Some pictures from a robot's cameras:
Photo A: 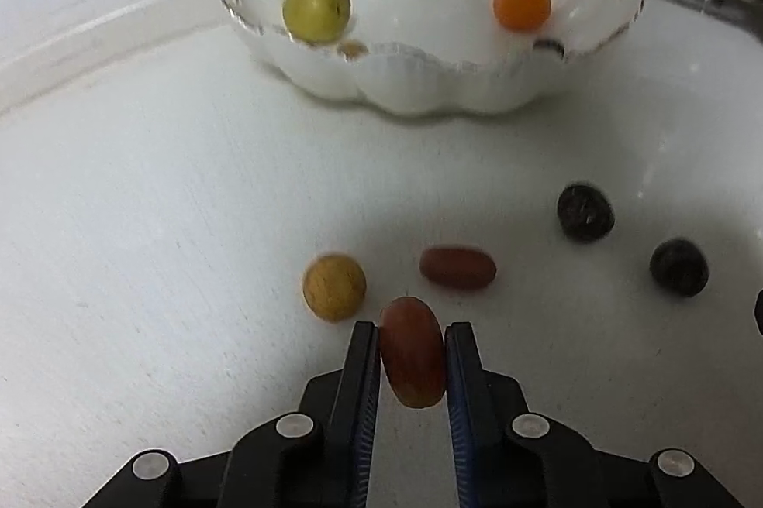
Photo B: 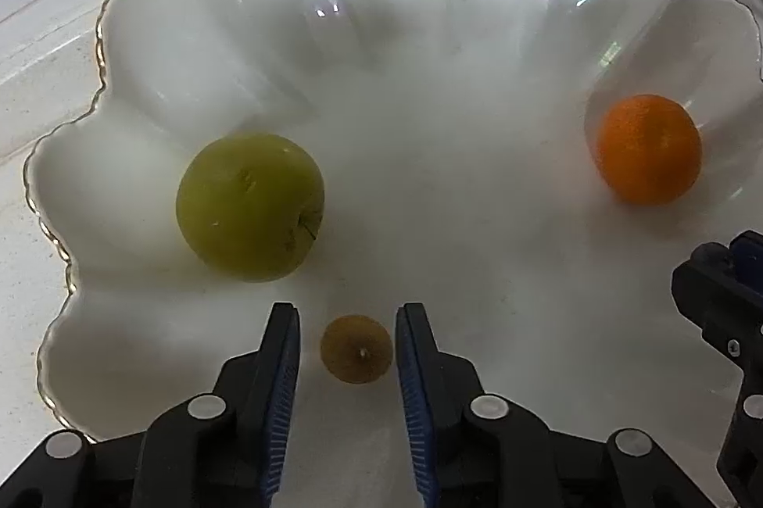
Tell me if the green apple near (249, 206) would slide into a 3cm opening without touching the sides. no
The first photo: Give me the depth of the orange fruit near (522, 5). around 32.6cm
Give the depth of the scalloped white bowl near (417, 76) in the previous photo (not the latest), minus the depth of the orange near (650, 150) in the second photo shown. 6.2cm
